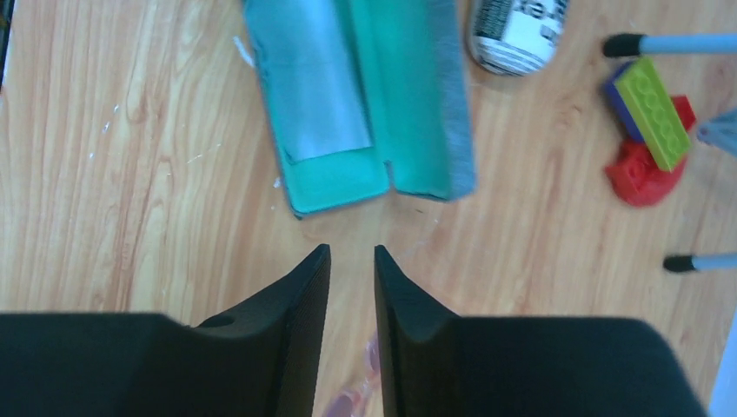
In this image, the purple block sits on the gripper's right.
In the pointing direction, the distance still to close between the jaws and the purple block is 19 centimetres.
